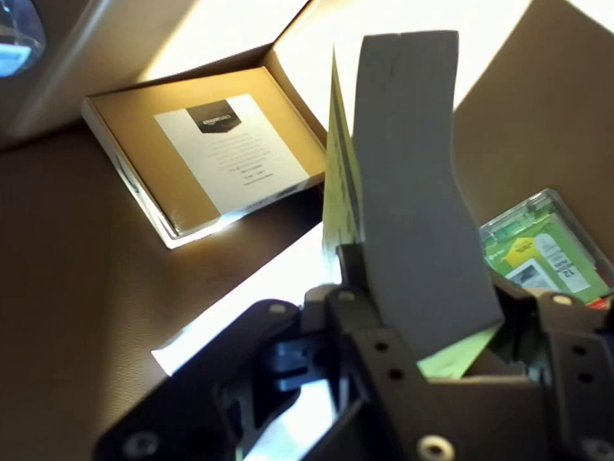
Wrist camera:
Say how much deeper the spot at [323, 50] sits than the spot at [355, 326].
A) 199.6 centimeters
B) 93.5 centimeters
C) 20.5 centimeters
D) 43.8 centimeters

D

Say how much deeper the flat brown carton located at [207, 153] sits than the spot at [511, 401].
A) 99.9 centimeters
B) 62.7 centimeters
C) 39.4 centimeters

C

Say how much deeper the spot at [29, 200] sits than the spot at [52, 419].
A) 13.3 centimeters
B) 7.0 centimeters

B

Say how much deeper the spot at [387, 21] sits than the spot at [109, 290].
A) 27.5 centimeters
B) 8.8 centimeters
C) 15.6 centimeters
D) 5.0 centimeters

B

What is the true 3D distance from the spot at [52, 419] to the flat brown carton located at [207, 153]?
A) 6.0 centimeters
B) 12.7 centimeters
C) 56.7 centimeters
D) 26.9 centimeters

D

